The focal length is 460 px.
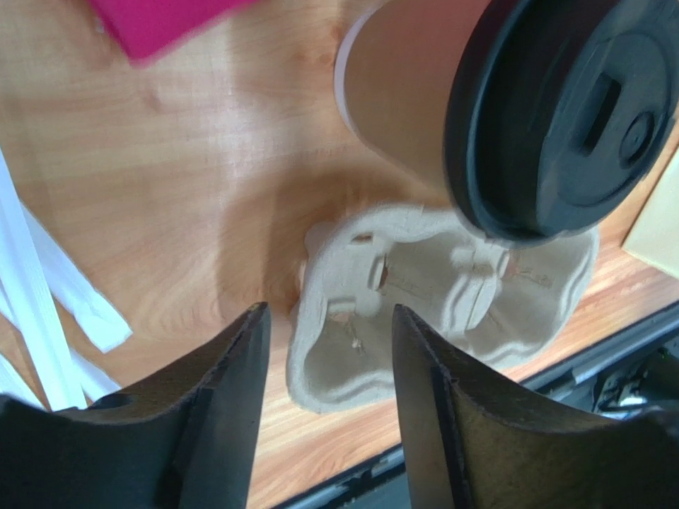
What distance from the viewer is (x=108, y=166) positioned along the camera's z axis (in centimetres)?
16.3

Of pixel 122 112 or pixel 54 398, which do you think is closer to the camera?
pixel 122 112

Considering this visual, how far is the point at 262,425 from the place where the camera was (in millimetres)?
262

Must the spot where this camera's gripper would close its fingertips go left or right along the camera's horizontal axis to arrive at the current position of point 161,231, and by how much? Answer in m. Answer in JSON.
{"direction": "left", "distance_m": 0.069}

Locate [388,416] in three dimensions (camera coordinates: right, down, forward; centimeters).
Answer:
(3.5, 11.5, 32.5)

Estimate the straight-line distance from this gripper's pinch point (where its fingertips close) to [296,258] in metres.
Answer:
0.08

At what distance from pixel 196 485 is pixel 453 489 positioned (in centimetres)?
4.1

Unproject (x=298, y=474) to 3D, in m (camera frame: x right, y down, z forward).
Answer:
(-0.027, 0.145, 0.299)

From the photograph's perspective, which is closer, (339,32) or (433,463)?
(433,463)

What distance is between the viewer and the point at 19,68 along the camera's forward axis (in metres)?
0.14

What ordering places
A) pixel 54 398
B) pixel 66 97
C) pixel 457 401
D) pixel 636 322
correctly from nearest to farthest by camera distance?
1. pixel 457 401
2. pixel 66 97
3. pixel 54 398
4. pixel 636 322

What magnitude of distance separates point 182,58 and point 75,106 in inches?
1.56

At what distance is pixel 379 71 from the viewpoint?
0.16m

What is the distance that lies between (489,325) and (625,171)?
0.16m

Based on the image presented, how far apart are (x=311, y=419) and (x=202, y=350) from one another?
198mm

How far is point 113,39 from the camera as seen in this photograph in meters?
0.15

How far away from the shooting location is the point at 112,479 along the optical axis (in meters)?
0.05

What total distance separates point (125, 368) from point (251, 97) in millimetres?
129

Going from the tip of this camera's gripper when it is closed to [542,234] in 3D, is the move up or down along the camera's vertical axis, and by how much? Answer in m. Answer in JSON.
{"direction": "up", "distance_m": 0.027}

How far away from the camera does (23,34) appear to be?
13.5 cm

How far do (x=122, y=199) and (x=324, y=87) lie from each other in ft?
0.30

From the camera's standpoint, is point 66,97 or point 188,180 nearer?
point 66,97

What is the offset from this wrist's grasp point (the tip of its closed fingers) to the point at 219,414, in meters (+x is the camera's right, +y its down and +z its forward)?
(-0.019, 0.009, -0.066)

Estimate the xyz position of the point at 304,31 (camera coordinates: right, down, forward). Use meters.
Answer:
(-0.014, -0.087, 0.180)

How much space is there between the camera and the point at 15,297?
0.502 feet

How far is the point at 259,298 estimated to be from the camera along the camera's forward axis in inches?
8.76

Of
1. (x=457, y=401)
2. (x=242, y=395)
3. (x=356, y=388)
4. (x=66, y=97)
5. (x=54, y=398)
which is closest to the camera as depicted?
(x=457, y=401)
